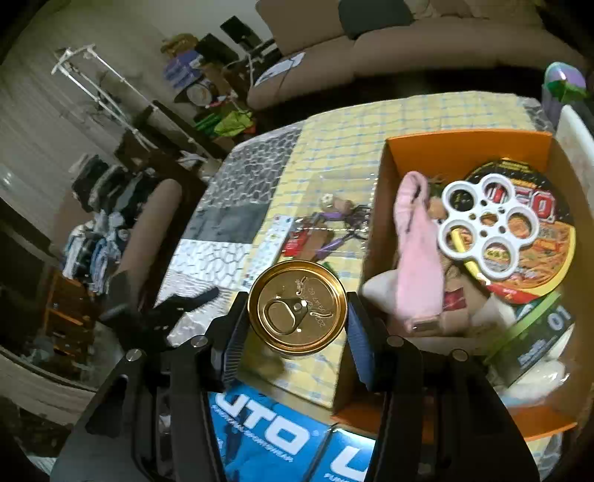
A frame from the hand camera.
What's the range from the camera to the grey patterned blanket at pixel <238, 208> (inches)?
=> 20.6 inches
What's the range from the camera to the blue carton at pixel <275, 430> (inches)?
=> 7.2 inches
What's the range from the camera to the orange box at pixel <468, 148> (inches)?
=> 7.7 inches
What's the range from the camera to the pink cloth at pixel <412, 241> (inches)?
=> 7.7 inches
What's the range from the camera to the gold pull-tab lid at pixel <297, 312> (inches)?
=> 4.3 inches
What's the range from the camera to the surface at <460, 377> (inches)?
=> 2.0 inches
